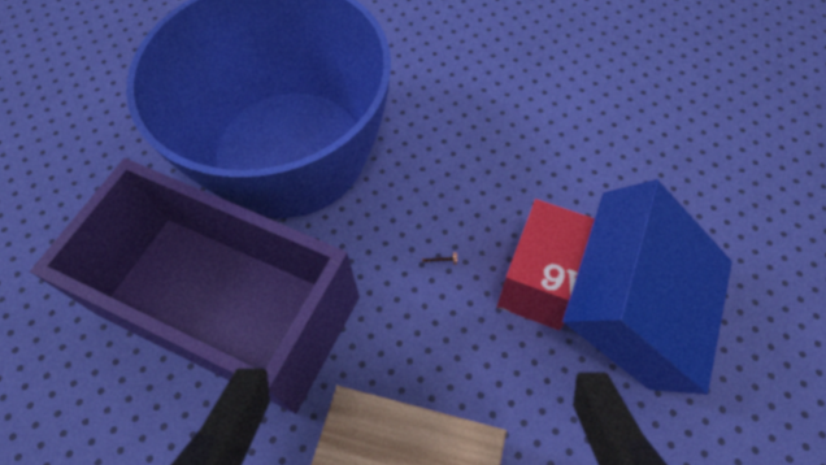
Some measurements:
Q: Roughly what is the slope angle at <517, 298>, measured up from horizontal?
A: Around 90 degrees
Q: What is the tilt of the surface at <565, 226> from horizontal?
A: Around 0 degrees
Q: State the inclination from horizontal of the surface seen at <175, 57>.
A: Around 78 degrees
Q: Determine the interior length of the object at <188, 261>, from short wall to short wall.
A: Around 12.0 cm
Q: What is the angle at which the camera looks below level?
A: Around 62 degrees
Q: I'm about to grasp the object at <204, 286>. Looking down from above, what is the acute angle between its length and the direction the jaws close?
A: Around 24 degrees
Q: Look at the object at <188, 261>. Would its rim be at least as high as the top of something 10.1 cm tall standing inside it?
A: Nope
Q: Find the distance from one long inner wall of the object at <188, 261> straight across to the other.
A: Around 6.0 cm
